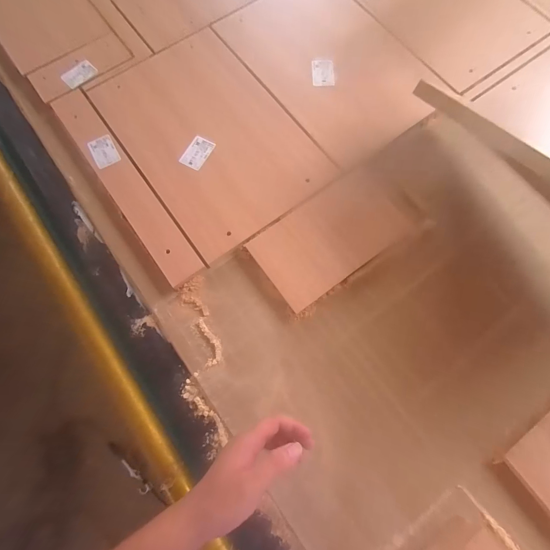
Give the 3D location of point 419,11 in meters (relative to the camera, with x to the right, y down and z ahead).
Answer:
(0.291, -0.530, 0.595)

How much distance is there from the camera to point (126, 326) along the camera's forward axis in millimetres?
469

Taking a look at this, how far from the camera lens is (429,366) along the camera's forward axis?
0.434 m

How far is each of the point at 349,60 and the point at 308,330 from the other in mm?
519

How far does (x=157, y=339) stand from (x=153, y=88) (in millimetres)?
462

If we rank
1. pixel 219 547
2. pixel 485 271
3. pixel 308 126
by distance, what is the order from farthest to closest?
1. pixel 308 126
2. pixel 485 271
3. pixel 219 547

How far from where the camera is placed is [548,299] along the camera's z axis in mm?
456

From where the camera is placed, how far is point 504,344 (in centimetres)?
44.6

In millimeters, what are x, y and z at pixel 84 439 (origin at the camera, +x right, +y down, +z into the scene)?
(-1019, 878, 1591)

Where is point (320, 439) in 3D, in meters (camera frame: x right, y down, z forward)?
(0.064, 0.232, 0.412)

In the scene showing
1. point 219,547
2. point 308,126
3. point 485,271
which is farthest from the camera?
point 308,126

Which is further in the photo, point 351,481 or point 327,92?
point 327,92

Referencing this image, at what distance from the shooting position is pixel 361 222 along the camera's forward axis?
47.4cm

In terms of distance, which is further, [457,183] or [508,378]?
[457,183]

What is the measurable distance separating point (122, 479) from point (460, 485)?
184.2 cm

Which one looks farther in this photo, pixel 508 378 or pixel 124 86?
pixel 124 86

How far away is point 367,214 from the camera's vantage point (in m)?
0.475

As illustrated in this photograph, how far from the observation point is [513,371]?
434 millimetres

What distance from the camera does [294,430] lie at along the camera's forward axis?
1.062 ft

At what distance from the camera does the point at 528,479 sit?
37.9 centimetres

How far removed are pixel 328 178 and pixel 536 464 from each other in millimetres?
499

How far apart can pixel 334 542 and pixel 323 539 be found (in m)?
0.015

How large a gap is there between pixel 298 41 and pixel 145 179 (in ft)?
1.312
